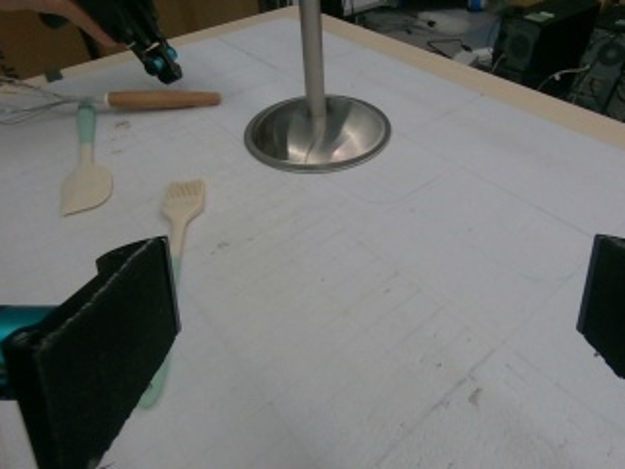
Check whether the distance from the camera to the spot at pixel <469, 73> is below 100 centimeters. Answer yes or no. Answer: Yes
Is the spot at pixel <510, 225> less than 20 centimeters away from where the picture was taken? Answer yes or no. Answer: No
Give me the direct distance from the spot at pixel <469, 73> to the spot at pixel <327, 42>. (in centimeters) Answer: Around 21.2 centimeters
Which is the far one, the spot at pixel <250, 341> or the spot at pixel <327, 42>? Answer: The spot at pixel <327, 42>
